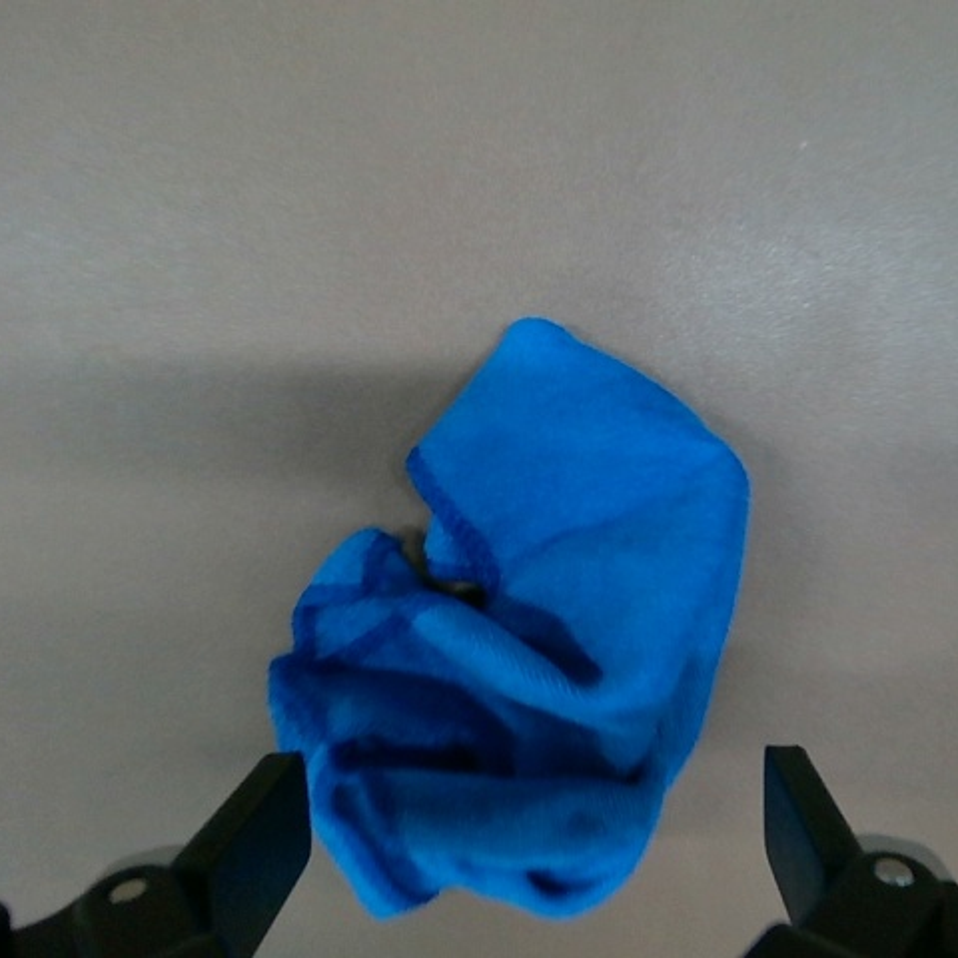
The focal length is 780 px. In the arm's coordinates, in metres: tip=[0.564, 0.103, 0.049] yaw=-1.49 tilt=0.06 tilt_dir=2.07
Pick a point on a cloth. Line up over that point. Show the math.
Cloth: pixel (545, 661)
Going straight down, the gripper lands at: (538, 755)
Gap right in the picture ≈ 0.000 m
Gap up in the picture ≈ 0.018 m
Picture right, in the arm's axes = (cos(yaw), sin(yaw)) = (cos(-1.49), sin(-1.49)) = (0.081, -0.997)
Picture up, in the arm's axes = (-sin(yaw), cos(yaw)) = (0.997, 0.081)
Move = gap right · picture right + gap up · picture up = 0.000 · (0.081, -0.997) + 0.018 · (0.997, 0.081) = (0.018, 0.001) m
New position = tip + move = (0.564, 0.103) + (0.018, 0.001) = (0.582, 0.104) m
Distance to move = √(0.018² + 0.001²) = 0.018 m
Lined up before the move (within 0.02 m)? 0.018 < 0.02, so yes
